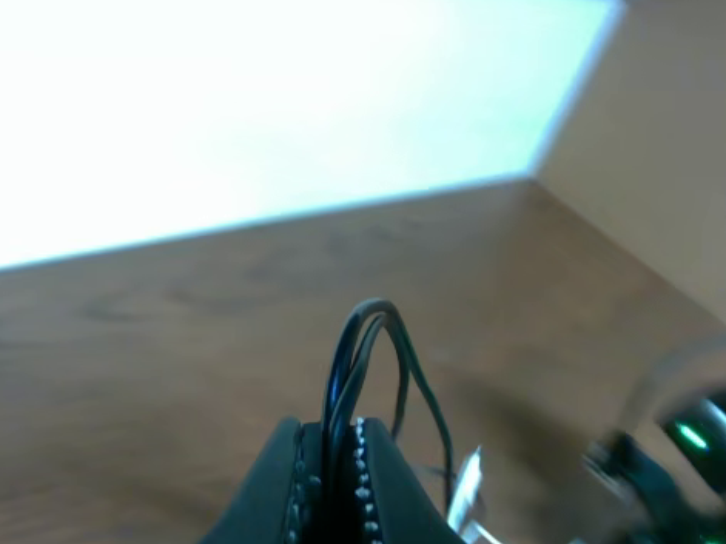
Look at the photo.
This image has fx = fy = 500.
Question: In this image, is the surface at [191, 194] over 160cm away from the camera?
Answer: no

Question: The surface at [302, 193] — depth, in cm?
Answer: 75.5cm

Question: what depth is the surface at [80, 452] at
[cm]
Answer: 42.3cm

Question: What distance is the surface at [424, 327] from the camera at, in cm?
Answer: 65.8cm

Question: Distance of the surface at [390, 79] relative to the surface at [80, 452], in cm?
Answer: 59.0cm

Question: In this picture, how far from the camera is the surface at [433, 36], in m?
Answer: 0.706m

